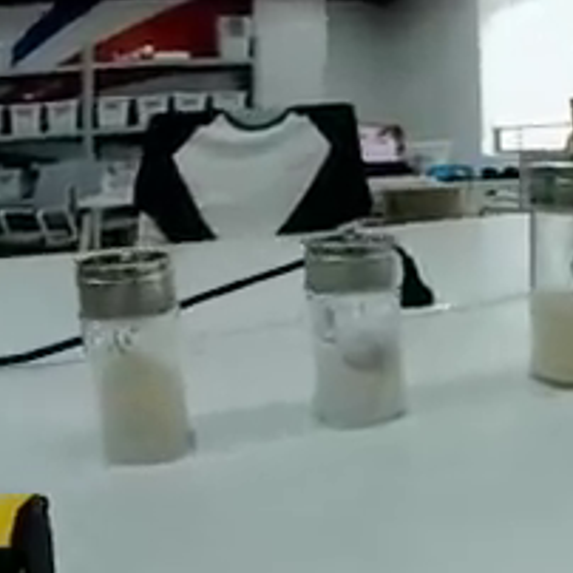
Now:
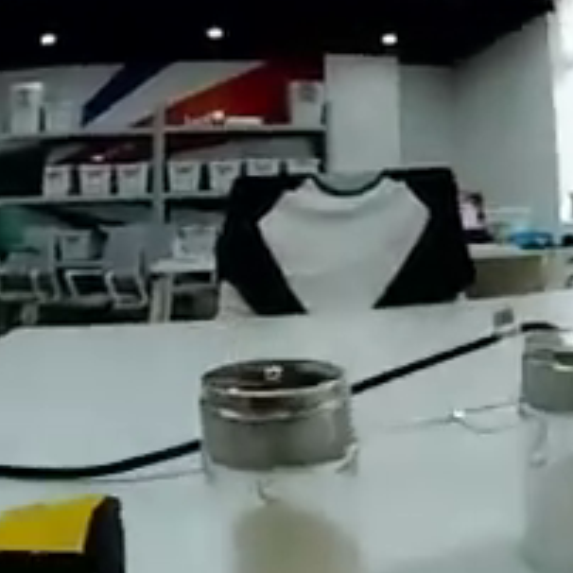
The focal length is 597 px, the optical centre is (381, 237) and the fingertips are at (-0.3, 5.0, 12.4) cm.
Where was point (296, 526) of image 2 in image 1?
[139, 361]
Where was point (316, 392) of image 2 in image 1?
[156, 265]
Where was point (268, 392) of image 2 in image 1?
[123, 265]
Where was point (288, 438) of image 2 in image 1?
[136, 296]
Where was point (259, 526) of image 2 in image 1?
[116, 367]
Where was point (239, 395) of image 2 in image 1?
[101, 268]
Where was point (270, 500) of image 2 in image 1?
[127, 352]
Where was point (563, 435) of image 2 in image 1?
[346, 318]
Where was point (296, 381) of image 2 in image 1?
[144, 258]
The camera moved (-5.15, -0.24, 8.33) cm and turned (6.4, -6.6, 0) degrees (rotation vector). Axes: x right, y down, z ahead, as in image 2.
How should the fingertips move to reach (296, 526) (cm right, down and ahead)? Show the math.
In image 1: (139, 361)
Lens distortion: too large to triangulate
Depth by eye: about 14.9 cm
Right of the camera: about -2.3 cm
Down from the camera: about 7.9 cm
Offset = (right, down, depth) - fingertips = (-2.3, 7.9, 14.9) - (-0.3, 5.0, 12.4) = (-2.0, 2.9, 2.5) cm
Between the fingers? no
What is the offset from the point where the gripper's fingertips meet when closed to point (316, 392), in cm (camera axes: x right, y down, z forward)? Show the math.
In image 1: (156, 265)
Lens distortion: too large to triangulate
Depth by eye: about 15.5 cm
Right of the camera = (x - centre x) * depth / focal length = (316 - 381) * 15.5 / 597 = -1.7 cm
Down from the camera = (y - centre y) * depth / focal length = (392 - 237) * 15.5 / 597 = 4.0 cm
Offset = (right, down, depth) - fingertips = (-1.7, 4.0, 15.5) - (-0.3, 5.0, 12.4) = (-1.4, -1.0, 3.1) cm
Between the fingers? no
